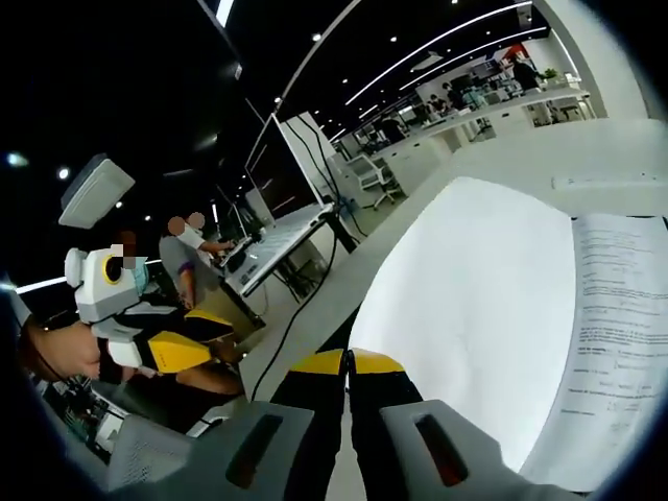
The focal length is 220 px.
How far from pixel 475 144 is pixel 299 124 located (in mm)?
4289

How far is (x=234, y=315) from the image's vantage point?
56.64 inches

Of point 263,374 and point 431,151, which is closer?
point 263,374

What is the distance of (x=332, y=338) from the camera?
312 millimetres

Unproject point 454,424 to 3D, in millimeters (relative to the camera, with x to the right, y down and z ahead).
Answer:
(32, 48, 43)

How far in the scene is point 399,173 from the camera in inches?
105.15

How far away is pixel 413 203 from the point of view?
1.952ft

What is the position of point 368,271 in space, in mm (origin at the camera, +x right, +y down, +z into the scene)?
(50, 32, 422)

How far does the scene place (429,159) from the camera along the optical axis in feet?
7.16

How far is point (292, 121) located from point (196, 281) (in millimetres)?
4051

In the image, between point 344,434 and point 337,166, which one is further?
point 337,166

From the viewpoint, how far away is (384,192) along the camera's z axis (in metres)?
3.16

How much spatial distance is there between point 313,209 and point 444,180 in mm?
428

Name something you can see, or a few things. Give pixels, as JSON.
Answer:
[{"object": "sheet", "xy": [470, 303]}]

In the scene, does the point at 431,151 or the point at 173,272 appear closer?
the point at 173,272

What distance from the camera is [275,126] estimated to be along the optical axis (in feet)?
1.30

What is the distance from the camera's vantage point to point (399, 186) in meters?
3.08

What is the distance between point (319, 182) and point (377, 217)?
179.3cm
